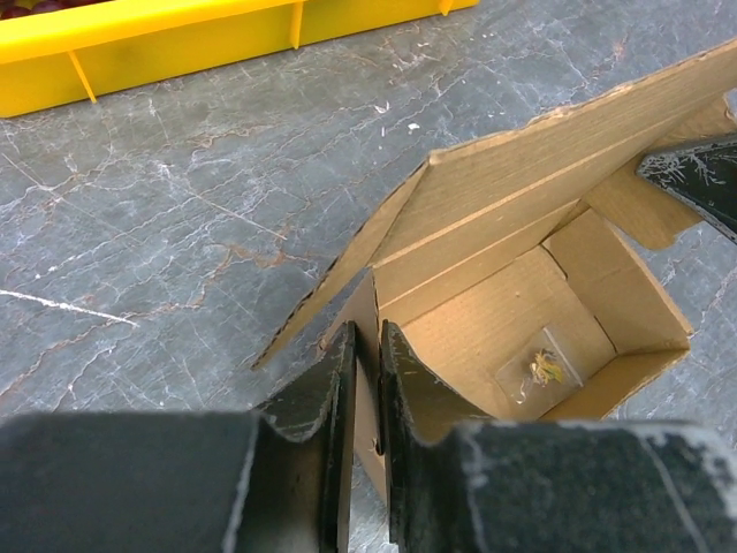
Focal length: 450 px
Input: Tell me if pixel column 630, row 514 is nearer to the camera than 1.4 centimetres. Format: JSON
Output: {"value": false}
Input: Tell me the distance from the viewpoint to pixel column 89, row 240. Use centimeters. Format: JSON
Output: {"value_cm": 23.2}
Input: Pixel column 89, row 240 and pixel column 367, row 376: distance in centimeters? Format: JSON
Output: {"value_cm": 17.9}
Input: Give me the range from the camera to pixel column 366, row 67. Use centimeters. Format: JSON
Output: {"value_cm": 31.5}
